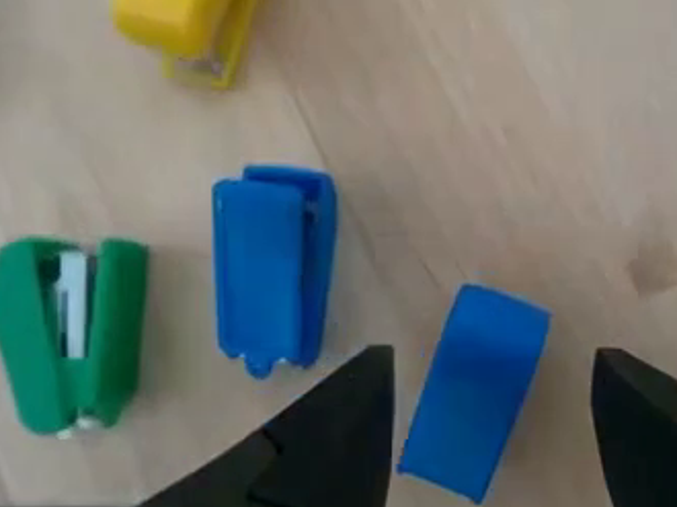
**How wide do my fingers need to spread to hold the small blue stapler at pixel (474, 388)? Give it in mm.**
Something like 17 mm.

**How long is the small blue stapler at pixel (474, 388) at its longest point? Give it in mm.**
About 37 mm.

